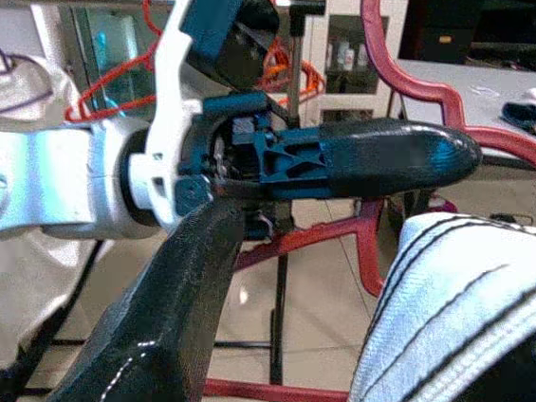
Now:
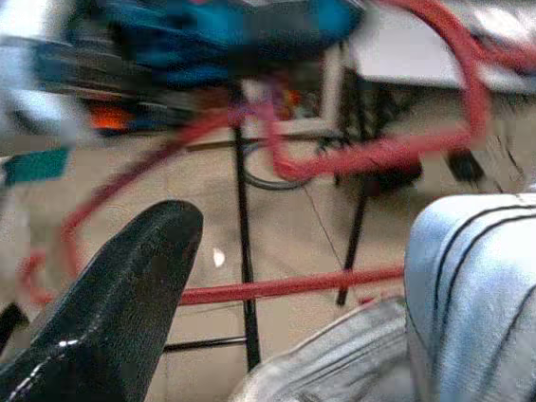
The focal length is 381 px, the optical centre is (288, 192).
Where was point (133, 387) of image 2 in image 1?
on the gripper
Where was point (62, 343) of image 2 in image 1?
on the gripper
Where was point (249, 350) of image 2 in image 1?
out of view
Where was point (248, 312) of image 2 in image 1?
[272, 362]
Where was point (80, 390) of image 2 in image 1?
on the gripper
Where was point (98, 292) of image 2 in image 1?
on the gripper
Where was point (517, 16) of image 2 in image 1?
out of view
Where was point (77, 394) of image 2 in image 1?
on the gripper
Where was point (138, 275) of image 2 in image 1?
on the gripper
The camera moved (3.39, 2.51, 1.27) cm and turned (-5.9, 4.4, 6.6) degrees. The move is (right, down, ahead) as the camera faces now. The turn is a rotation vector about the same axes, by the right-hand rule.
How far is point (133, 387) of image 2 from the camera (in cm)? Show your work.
In image 1: it moves with the camera, so can't triangulate
Depth by eye ≈ 6.6 cm
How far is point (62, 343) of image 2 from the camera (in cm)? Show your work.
In image 1: it moves with the camera, so can't triangulate
Depth by eye ≈ 5.6 cm
